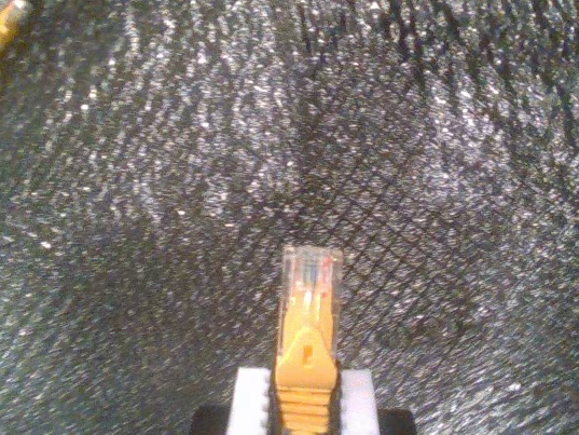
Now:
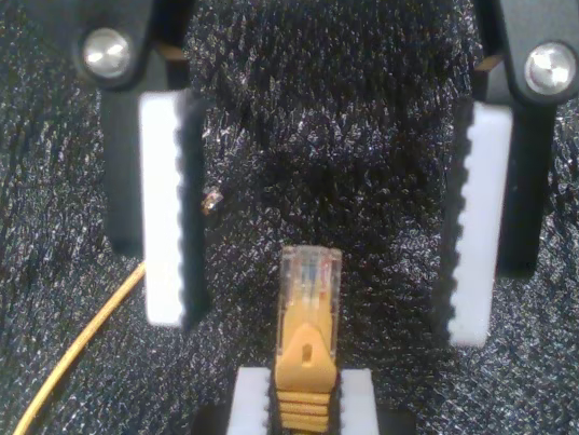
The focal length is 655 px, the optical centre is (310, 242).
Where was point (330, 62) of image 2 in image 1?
out of view
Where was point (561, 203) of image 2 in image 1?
[423, 46]
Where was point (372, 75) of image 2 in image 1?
out of view
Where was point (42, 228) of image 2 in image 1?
out of view
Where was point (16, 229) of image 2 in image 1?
out of view
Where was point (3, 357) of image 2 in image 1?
out of view
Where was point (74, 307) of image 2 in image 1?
out of view
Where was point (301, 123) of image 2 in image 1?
out of view
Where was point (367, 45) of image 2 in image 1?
out of view
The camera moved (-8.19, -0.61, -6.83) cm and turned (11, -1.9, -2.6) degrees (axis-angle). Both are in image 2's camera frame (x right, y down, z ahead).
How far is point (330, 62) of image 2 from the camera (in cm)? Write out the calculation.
Match in image 1: out of view, so can't triangulate
Depth ≈ 41.3 cm
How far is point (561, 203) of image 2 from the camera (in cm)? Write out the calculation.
Match in image 1: (423, 46)
Lens distortion: small
With the camera's turn undone = (423, 46) rotated by (-11, 1.9, 2.6) degrees = (447, 182)
Disparity in x = 447 − 561 = -114 px
Pixels from centre = 447 − 310 = 137 px
Depth = (focal length × move right − pixels from centre × move ahead) ÷ disparity = (655 × (-8.19) − 137 × (-6.83)) ÷ (-114) = (-5364.45 − (-935.71)) ÷ (-114) = -4428.74 ÷ (-114) = 38.8 cm
